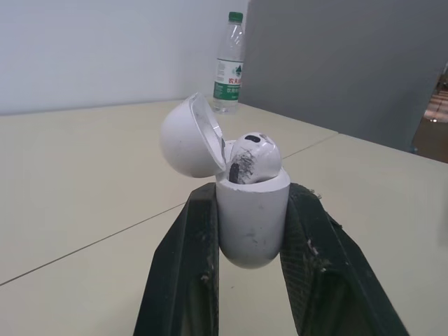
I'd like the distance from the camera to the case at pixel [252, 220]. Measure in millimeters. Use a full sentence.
The camera sees the case at pixel [252, 220] at a depth of 71 mm.
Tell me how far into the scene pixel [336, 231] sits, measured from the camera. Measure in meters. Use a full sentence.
The camera sees pixel [336, 231] at a depth of 0.066 m.
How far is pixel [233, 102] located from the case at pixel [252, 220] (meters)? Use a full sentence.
The straight-line distance between pixel [233, 102] and the case at pixel [252, 220] is 0.615 m.
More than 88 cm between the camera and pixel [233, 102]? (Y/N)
N
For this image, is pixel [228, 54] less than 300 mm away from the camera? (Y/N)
N
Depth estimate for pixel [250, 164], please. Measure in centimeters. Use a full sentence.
From where the picture was taken, pixel [250, 164] is about 6.9 cm away.
